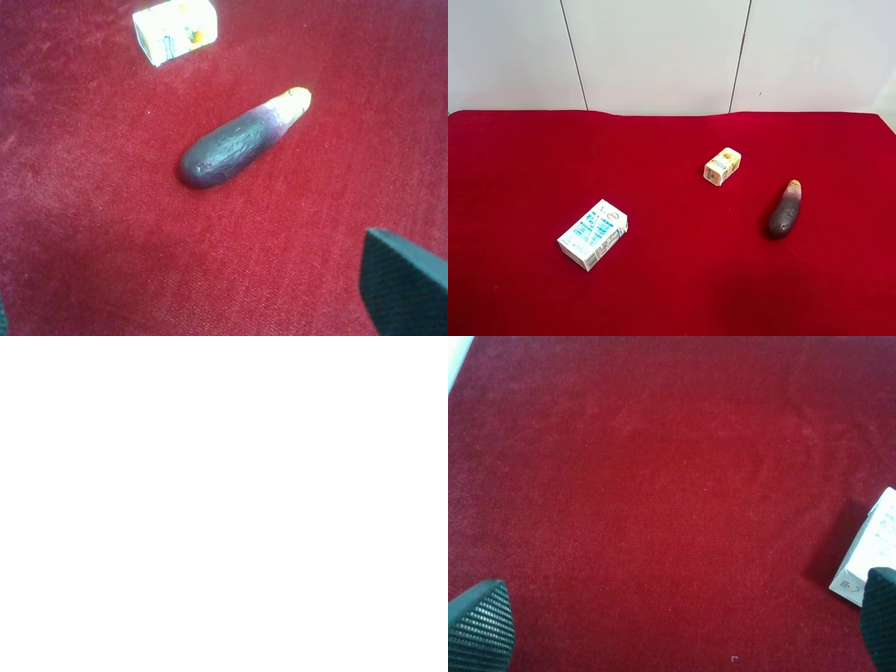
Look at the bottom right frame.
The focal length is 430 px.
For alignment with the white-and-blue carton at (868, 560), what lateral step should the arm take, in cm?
right by 16.2
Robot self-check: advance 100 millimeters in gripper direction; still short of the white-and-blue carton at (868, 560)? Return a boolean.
true
